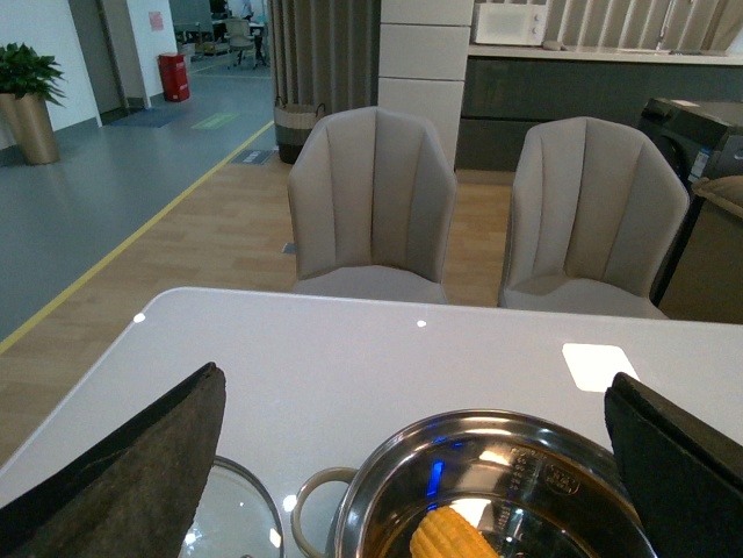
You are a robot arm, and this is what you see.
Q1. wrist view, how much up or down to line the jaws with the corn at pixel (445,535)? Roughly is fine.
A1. down: 25 cm

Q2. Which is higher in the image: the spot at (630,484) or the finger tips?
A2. the finger tips

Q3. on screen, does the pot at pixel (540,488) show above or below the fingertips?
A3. below

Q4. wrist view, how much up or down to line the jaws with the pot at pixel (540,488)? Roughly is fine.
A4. down: 27 cm

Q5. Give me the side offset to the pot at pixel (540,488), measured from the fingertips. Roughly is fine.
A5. right: 13 cm

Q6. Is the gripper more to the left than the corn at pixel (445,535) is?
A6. yes

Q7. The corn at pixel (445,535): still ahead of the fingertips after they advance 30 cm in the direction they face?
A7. no

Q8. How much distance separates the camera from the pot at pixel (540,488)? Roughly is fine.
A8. about 39 cm

